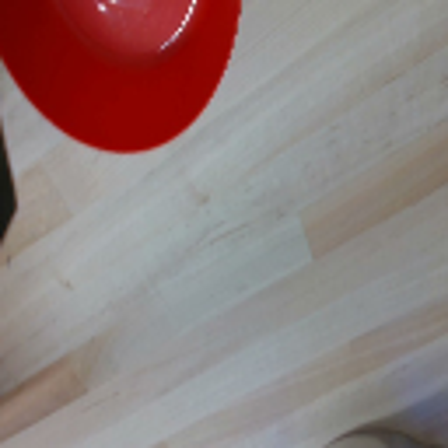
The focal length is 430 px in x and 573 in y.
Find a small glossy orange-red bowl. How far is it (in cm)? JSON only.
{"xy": [113, 75], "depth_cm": 23.5}
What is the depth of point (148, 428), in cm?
37.2
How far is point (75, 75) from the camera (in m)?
0.226
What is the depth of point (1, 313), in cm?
31.6
